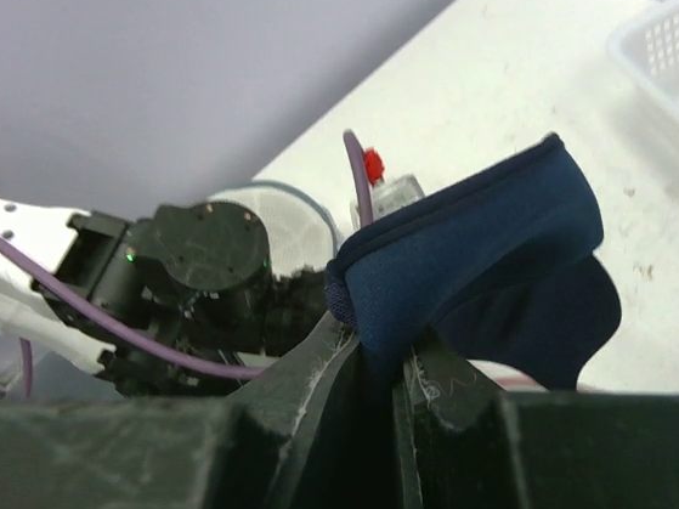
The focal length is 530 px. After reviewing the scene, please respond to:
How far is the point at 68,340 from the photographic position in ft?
1.537

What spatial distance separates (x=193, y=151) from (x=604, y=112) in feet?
1.807

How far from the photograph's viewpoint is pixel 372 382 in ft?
0.355

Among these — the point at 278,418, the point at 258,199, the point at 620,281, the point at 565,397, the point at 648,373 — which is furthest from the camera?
the point at 258,199

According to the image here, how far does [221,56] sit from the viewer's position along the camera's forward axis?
2.376 ft

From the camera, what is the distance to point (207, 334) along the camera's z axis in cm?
32.5

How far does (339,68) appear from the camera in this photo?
831 mm

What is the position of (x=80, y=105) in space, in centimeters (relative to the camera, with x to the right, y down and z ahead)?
(-31.5, -18.3, 66.7)

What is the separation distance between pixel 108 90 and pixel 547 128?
1.774ft

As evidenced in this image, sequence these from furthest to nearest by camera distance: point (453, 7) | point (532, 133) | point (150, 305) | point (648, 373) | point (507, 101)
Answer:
point (453, 7), point (507, 101), point (532, 133), point (648, 373), point (150, 305)

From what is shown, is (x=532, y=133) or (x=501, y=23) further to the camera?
(x=501, y=23)

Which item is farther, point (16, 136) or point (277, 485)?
point (16, 136)

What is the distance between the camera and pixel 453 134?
0.672 m

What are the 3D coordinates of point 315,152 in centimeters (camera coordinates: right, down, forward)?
(-3.4, -14.9, 77.3)

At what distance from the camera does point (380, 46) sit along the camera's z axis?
2.788 ft

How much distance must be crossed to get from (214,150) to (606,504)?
31.71 inches

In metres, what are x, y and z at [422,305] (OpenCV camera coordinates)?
(0.018, 0.011, 0.113)

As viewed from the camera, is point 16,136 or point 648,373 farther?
point 16,136

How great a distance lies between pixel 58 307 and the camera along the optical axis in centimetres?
34.8

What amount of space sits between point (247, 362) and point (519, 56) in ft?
1.878

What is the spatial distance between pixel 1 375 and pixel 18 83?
0.419 m

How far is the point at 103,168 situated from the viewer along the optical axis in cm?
72.1

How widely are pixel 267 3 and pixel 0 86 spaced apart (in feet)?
1.107
